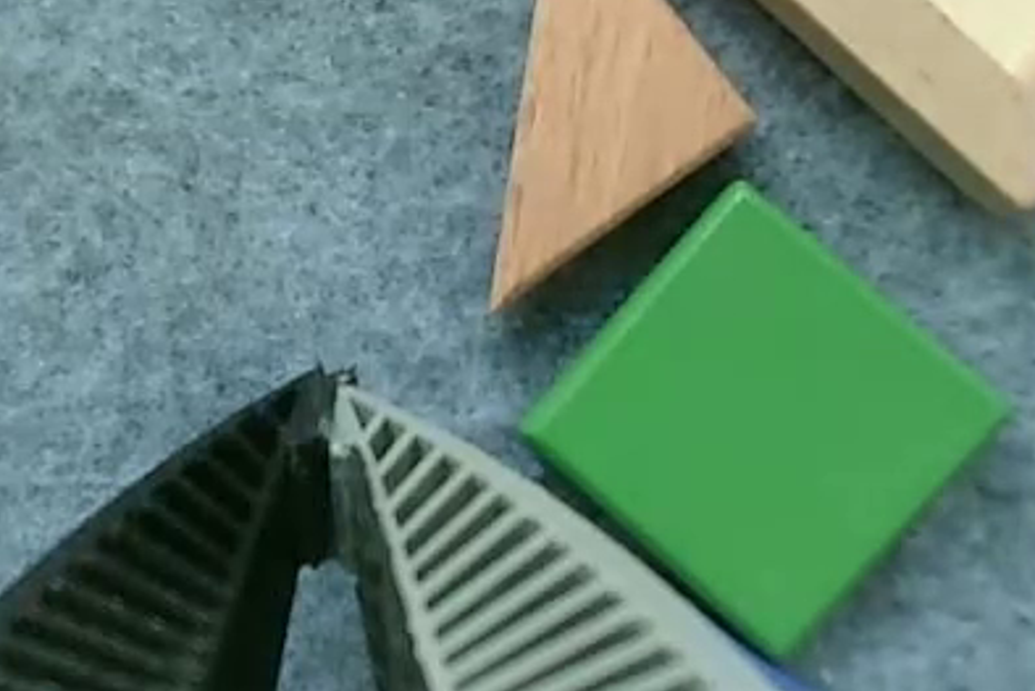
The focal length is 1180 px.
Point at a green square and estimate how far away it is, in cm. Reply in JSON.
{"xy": [765, 405], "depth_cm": 11.5}
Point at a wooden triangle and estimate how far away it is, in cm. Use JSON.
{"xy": [608, 90], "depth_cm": 12.0}
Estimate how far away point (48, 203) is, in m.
0.137
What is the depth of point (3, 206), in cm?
13.7
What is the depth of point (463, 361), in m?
0.130
